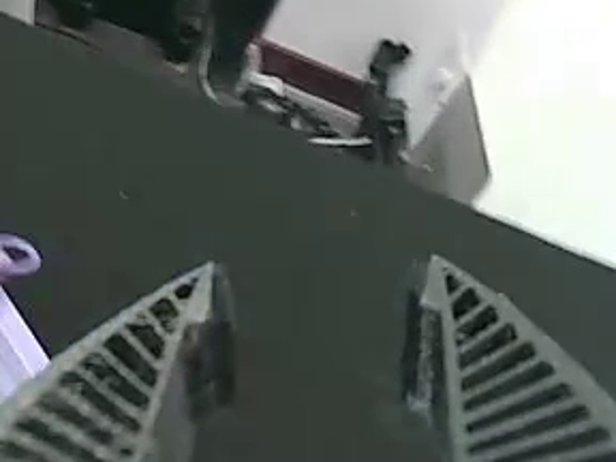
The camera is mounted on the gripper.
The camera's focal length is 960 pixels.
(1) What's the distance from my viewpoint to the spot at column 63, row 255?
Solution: 0.395 m.
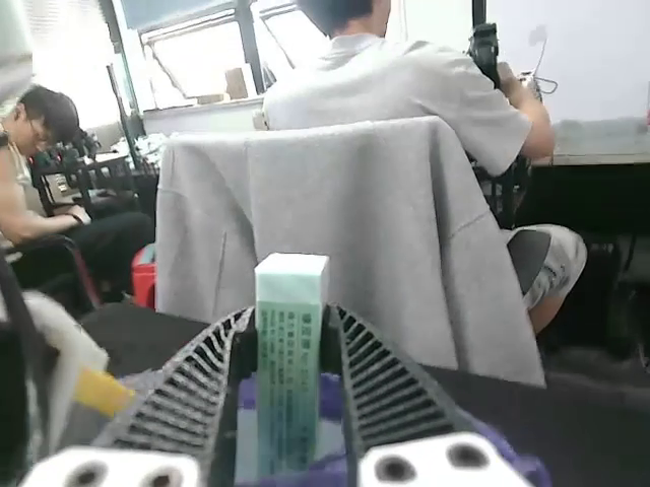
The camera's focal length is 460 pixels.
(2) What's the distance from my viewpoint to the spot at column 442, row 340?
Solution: 0.511 m.
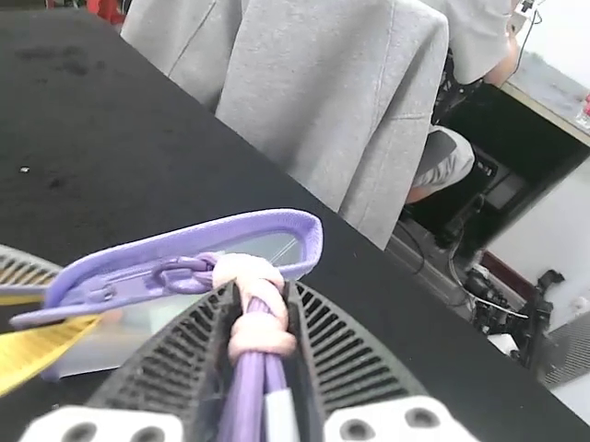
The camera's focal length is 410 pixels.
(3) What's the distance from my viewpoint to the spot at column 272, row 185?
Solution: 0.496 m.
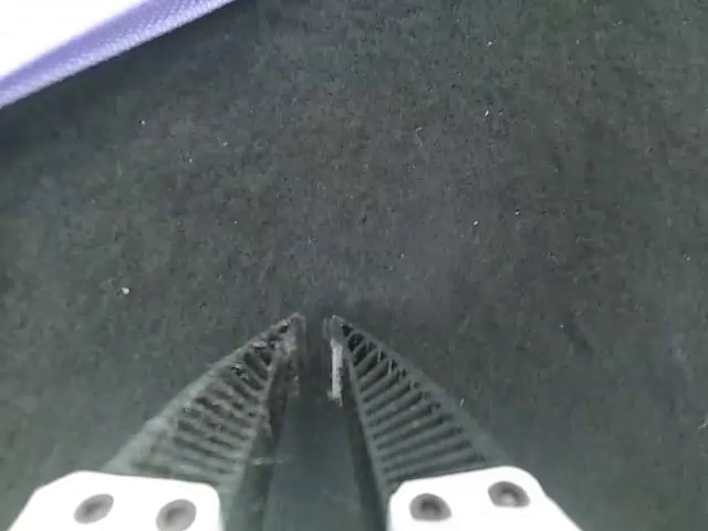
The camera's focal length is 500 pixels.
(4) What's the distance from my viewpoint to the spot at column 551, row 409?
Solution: 0.162 m.
